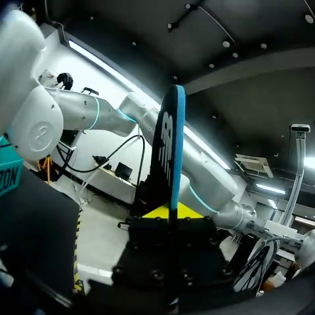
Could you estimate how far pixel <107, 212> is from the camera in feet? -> About 8.0 ft
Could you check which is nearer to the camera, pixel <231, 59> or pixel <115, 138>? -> Pixel <231, 59>
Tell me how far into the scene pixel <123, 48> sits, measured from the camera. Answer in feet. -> About 7.7 ft
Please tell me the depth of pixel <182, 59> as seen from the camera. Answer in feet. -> About 7.3 ft
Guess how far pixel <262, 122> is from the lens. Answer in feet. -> About 8.0 ft
